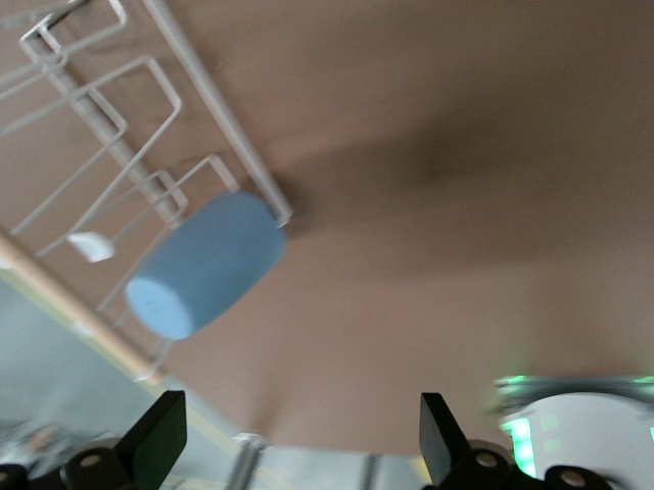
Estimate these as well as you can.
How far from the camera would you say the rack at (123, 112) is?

34.4 cm

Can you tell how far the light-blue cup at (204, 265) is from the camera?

27.5 cm

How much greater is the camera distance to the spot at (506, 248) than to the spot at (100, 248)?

11.4 cm

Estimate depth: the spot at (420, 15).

23.8 cm

